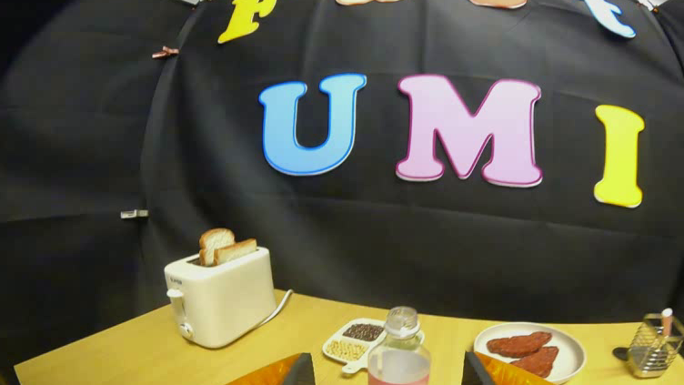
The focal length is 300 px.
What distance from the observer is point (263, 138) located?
84.0 cm

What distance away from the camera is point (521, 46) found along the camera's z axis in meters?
0.585

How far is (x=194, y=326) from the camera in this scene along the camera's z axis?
1.388ft

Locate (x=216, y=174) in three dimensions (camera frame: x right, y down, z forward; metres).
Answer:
(-0.405, -0.080, 0.908)

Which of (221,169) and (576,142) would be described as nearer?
(576,142)

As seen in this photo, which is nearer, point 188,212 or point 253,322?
point 253,322

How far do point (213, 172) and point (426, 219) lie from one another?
2.237ft

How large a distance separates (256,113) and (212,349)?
0.718 m

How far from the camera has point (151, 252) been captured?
3.453 feet

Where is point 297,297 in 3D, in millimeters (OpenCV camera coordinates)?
(-113, 279, 668)

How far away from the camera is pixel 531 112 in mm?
582

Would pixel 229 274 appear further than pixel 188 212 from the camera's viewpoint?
No

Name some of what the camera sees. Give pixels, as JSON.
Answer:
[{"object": "clear plastic bottle", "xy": [397, 383]}]

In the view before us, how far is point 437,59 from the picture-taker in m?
0.664

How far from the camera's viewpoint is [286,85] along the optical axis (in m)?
0.814

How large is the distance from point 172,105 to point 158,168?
0.290 metres

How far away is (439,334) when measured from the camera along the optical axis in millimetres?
471

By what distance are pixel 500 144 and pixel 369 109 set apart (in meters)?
0.329
